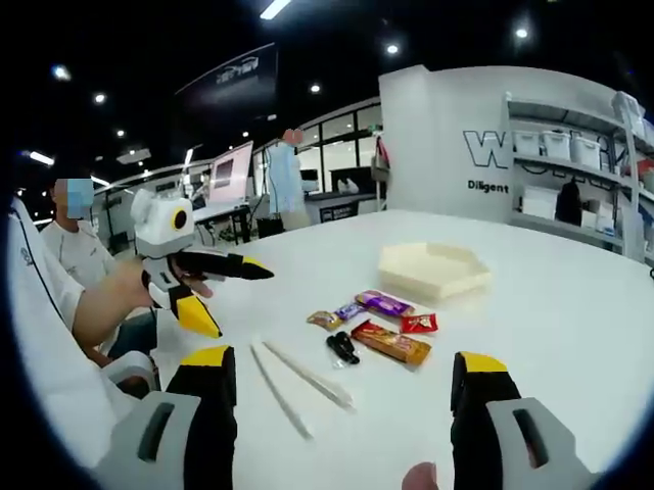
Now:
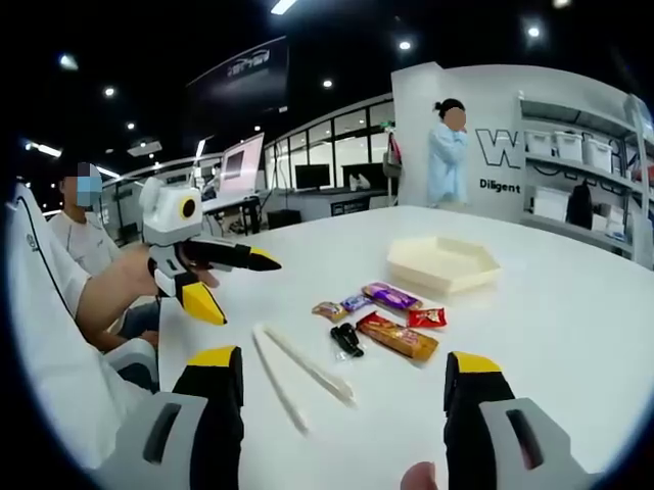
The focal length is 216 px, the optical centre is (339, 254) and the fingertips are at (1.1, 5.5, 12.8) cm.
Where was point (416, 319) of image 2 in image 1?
[408, 324]
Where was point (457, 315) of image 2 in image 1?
[448, 320]
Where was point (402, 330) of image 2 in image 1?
[395, 336]
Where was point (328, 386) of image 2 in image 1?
[327, 393]
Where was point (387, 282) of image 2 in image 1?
[379, 289]
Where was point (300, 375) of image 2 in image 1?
[300, 384]
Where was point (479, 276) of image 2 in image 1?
[470, 280]
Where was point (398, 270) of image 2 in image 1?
[389, 277]
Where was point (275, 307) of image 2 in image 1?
[269, 317]
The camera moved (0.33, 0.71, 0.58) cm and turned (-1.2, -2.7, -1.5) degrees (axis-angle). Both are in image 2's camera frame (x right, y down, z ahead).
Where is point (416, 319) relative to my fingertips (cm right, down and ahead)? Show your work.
Match in image 1: (408, 324)
Lens distortion: small
With the camera's turn undone = (408, 324) rotated by (1.2, 2.7, 1.5) degrees = (417, 322)
Parallax in y = 322 - 319 = 3 px, too small to triangulate
Estimated depth ~ 22.8 cm
Right of the camera ~ 8.7 cm
Down from the camera ~ 7.3 cm
Offset = (right, down, depth) - fingertips = (8.7, 7.3, 22.8) - (1.1, 5.5, 12.8) = (7.6, 1.8, 10.0) cm
Would closing now pinch that exact spot? no
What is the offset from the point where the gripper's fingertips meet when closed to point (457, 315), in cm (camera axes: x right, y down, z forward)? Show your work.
Match in image 1: (448, 320)
Lens distortion: too large to triangulate
Estimated depth ~ 23.2 cm
Right of the camera ~ 14.5 cm
Down from the camera ~ 7.6 cm
Offset = (right, down, depth) - fingertips = (14.5, 7.6, 23.2) - (1.1, 5.5, 12.8) = (13.4, 2.1, 10.4) cm
Would closing now pinch that exact spot? no
